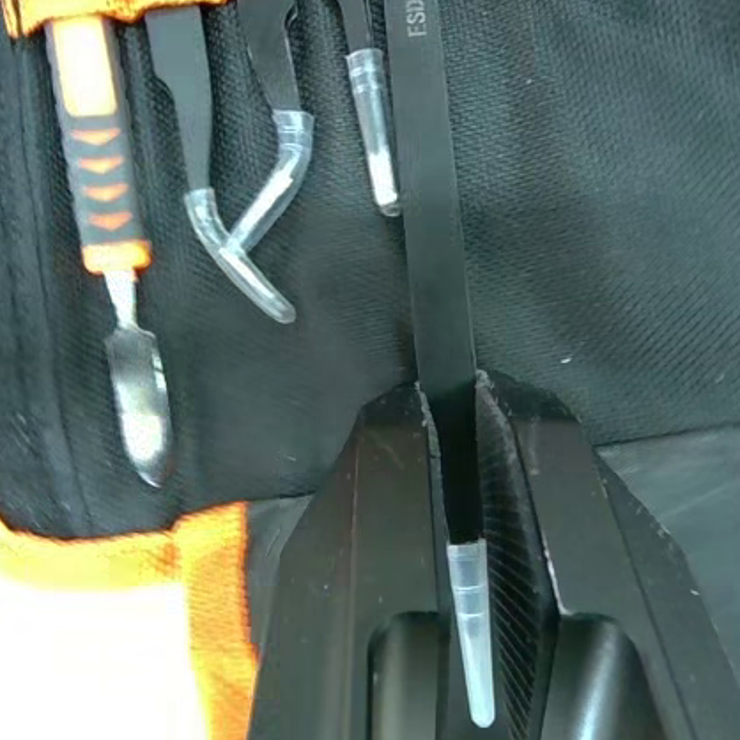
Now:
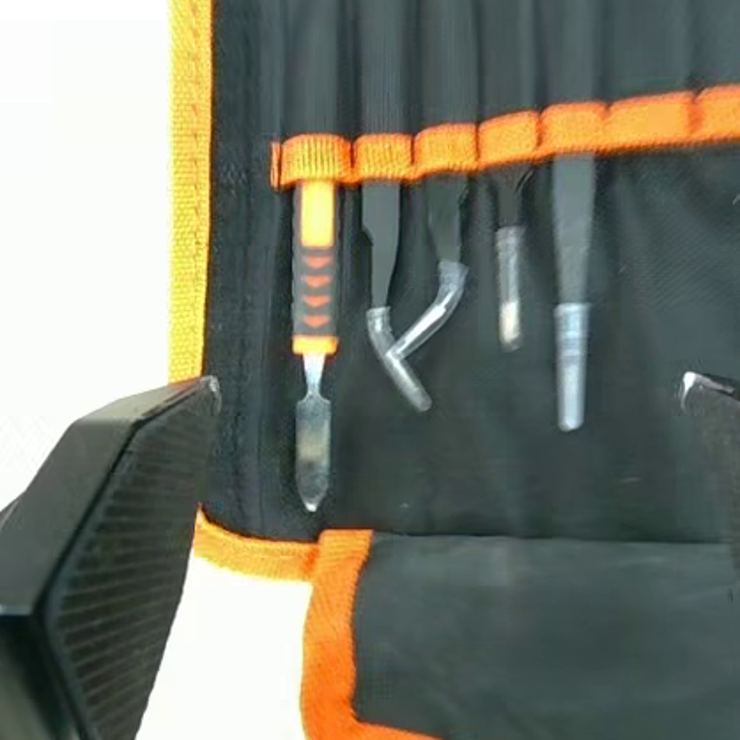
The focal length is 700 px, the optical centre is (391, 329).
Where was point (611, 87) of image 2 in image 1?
out of view
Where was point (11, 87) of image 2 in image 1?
out of view
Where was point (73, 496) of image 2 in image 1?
on the gripper
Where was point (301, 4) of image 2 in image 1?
out of view
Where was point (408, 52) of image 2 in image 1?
out of view
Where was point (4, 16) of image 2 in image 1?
out of view
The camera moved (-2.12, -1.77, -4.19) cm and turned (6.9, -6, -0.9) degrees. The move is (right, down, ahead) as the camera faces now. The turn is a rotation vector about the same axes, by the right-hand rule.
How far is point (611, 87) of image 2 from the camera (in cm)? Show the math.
Match in image 1: out of view, so can't triangulate
Depth ≈ 15.0 cm
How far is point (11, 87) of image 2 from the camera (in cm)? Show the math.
Match in image 1: out of view, so can't triangulate
Depth ≈ 19.4 cm
